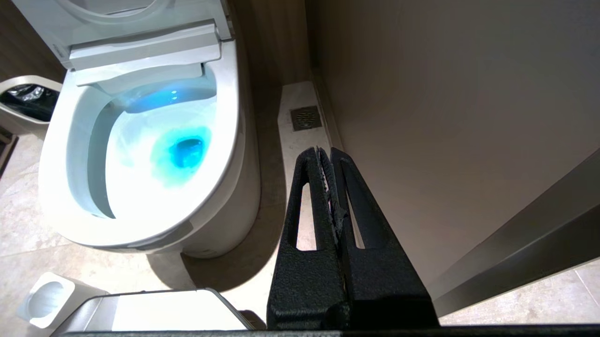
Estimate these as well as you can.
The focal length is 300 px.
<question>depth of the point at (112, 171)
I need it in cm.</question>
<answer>66.9 cm</answer>
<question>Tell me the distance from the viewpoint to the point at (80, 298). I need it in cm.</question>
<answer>73.5 cm</answer>
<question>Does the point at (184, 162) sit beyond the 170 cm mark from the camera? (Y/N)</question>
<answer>N</answer>
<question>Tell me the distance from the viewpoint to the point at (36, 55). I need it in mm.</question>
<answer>918 mm</answer>
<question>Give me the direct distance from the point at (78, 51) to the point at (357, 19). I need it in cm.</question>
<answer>59.4 cm</answer>
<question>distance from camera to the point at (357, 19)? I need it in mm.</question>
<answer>469 mm</answer>
